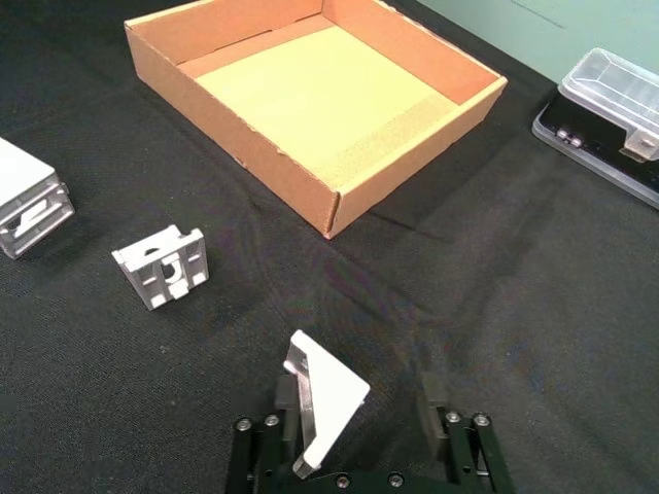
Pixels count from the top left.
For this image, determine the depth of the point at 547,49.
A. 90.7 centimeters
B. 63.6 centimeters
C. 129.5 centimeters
B.
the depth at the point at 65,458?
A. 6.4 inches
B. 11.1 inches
A.
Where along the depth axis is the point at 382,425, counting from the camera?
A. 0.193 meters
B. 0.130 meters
A.
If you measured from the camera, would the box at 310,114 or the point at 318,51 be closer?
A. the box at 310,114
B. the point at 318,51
A.
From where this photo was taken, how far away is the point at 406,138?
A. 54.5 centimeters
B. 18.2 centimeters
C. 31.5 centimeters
C.
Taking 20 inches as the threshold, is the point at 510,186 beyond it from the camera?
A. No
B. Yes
A.
